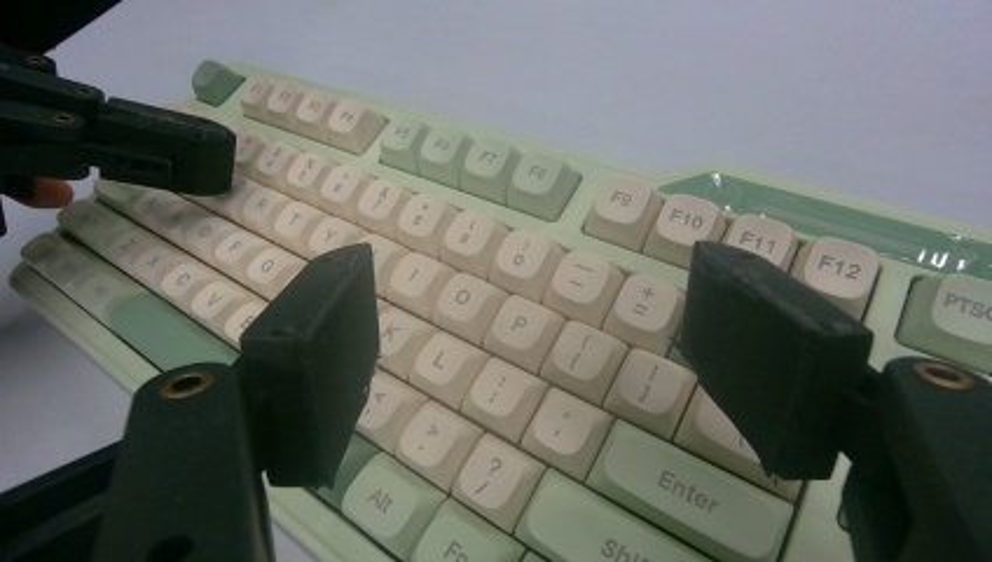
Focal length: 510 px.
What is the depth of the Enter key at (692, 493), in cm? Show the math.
Real size ≈ 1.6 cm
Endpoints: (674, 531), (707, 464)
Size in pixels = sqrt((707 - 674)^2 + (531 - 464)^2) = 75 px
Distance from the camera = focal length * real size / size in pixels = 510 * 1.6 / 75 = 10.9 cm
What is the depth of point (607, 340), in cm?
13.1
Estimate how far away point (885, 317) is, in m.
0.119
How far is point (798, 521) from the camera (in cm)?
10.5
